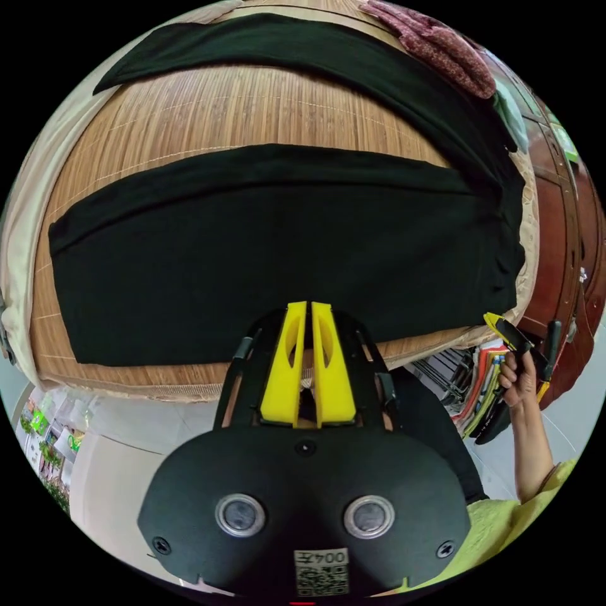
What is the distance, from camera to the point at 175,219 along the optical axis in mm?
122

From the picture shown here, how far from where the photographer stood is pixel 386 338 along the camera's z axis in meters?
0.228

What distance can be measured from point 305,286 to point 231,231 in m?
0.089

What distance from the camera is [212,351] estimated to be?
0.170 m

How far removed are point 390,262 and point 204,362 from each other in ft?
0.794

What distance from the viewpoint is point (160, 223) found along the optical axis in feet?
0.388

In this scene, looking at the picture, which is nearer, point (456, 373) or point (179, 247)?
point (179, 247)

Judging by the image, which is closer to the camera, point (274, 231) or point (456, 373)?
point (274, 231)

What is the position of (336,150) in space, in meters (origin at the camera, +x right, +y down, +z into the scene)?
(0.032, -0.165, 0.140)

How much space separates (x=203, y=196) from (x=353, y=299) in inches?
7.31

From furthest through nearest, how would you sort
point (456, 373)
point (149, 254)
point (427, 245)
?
point (456, 373) > point (427, 245) > point (149, 254)

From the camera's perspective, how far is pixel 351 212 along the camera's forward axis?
0.542 feet

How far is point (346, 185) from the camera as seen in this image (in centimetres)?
15.5

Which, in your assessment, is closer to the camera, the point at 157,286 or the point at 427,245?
the point at 157,286

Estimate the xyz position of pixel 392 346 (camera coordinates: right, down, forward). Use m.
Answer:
(0.130, 0.056, 0.244)

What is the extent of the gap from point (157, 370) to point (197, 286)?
123mm

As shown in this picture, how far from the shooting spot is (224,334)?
168mm

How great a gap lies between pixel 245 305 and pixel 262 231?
7.2 centimetres

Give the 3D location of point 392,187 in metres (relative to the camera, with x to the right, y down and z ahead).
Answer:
(0.103, -0.143, 0.166)

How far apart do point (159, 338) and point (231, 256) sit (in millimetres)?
117

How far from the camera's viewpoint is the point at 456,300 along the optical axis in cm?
24.8

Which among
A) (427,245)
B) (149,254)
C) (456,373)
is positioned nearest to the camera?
(149,254)

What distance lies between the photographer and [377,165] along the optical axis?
0.503 feet
